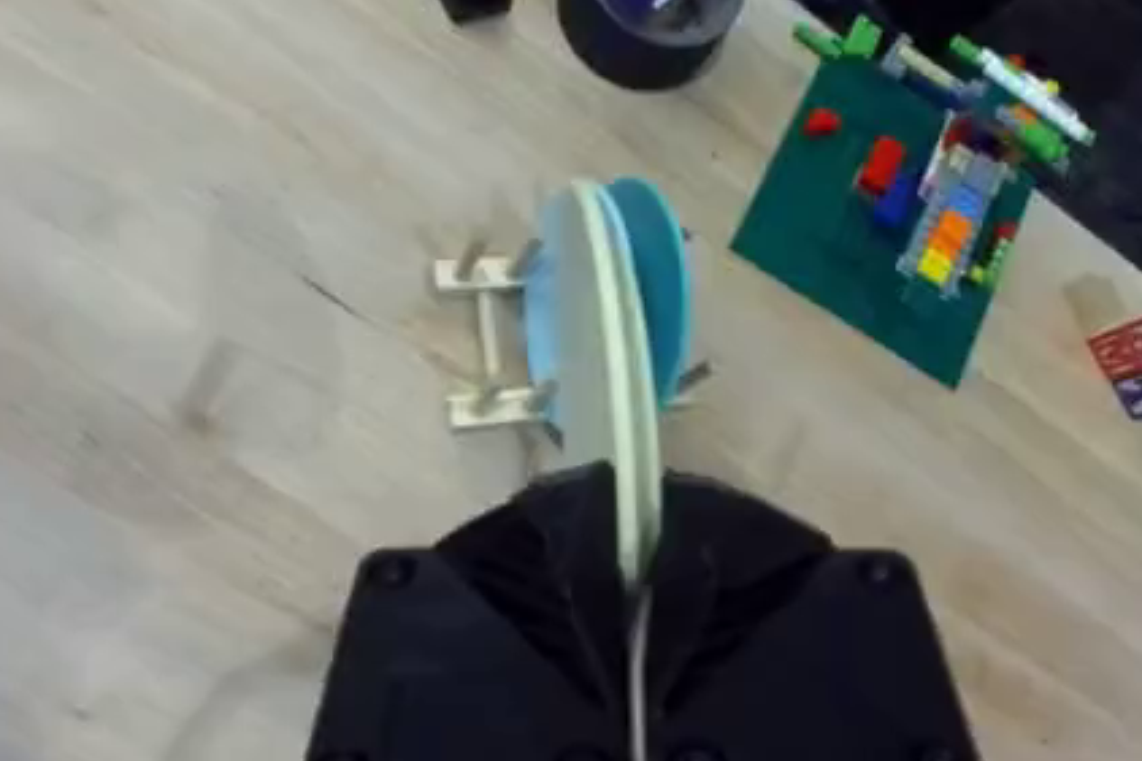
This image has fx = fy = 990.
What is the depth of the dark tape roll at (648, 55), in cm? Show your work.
Physical span ≈ 9.4 cm
Edges: (558, 16), (734, 20)
Apparent span = √((734 − 558)² + (20 − 16)²) = 176 px
Depth = focal length × physical span / apparent span = 990 × 9.4 / 176 = 52.9 cm
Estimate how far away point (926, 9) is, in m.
1.55
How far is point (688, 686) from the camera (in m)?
0.13
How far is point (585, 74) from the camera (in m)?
0.55
